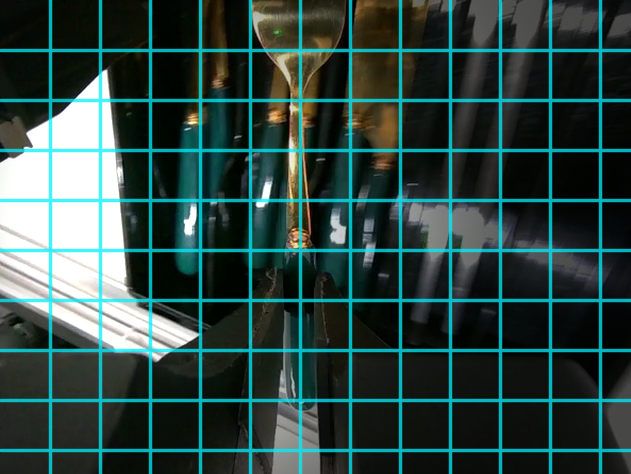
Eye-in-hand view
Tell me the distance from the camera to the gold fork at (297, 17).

5.6 inches

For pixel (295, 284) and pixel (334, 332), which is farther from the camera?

Pixel (295, 284)

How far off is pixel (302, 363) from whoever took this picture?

5.9 inches

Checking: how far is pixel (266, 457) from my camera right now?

3.8 inches

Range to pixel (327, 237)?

7.9 inches

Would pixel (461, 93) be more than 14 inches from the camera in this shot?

No

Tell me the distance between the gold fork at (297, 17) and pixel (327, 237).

3.8 inches

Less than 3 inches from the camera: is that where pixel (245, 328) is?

No

